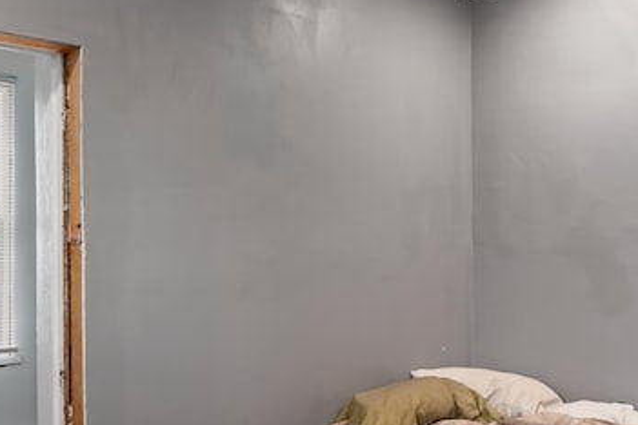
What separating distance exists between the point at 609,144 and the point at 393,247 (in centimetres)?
105

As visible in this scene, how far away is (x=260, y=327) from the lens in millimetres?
2627

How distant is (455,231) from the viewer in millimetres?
3451

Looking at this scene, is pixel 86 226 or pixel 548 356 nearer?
pixel 86 226

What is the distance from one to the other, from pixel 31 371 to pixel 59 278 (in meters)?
2.35

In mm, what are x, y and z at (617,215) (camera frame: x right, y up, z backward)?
(1295, -13, -2997)

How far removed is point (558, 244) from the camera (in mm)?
3183

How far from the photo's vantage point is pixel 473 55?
3563 millimetres

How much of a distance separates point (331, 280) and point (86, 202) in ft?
3.65

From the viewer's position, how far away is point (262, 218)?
2.65 m

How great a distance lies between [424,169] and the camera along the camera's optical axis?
3.32 metres

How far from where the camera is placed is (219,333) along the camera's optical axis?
8.17 ft

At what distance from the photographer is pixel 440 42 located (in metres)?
3.43

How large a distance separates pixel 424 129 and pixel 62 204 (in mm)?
1771

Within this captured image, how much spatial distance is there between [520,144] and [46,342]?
2.29 meters

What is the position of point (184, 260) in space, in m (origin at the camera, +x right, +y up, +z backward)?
(-0.47, -0.17, -2.41)

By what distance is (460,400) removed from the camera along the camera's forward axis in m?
2.92

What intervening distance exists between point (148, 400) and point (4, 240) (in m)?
2.40

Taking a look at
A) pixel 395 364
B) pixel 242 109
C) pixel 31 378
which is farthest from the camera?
pixel 31 378

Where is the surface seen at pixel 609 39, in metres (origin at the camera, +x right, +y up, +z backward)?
(1.27, 0.76, -3.03)

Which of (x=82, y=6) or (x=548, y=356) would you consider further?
(x=548, y=356)

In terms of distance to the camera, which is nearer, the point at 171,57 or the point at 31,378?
the point at 171,57

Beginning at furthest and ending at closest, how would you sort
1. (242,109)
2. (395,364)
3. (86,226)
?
1. (395,364)
2. (242,109)
3. (86,226)
